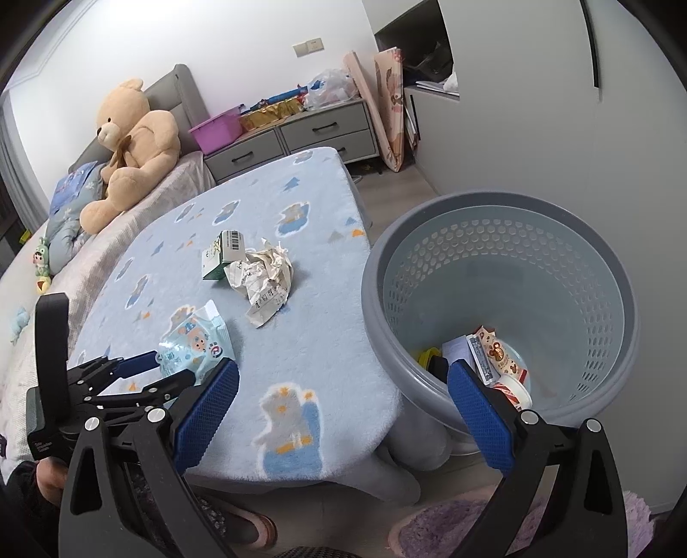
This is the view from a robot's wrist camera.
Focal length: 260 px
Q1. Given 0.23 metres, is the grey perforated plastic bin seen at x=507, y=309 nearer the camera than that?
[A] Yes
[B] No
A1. B

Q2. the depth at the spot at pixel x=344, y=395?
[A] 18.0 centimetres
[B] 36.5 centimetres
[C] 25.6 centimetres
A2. A

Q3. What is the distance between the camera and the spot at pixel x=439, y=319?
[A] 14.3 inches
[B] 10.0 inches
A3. A

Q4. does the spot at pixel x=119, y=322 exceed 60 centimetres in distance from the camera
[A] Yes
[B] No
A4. B

